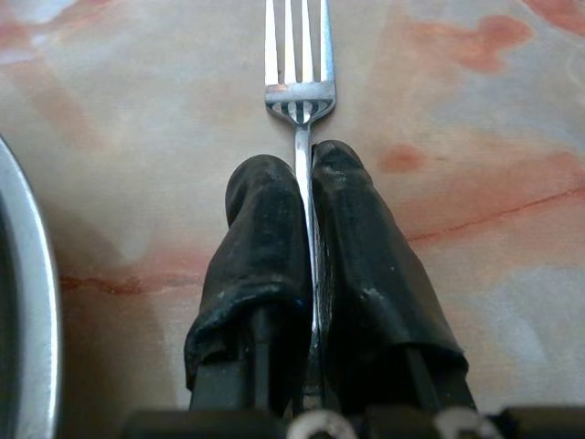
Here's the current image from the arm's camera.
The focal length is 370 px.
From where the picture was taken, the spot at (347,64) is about 0.13 m away.
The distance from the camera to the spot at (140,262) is 0.09 m.
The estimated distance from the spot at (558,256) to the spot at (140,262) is 0.11 m.
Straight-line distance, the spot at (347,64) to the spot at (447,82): 0.03 m.
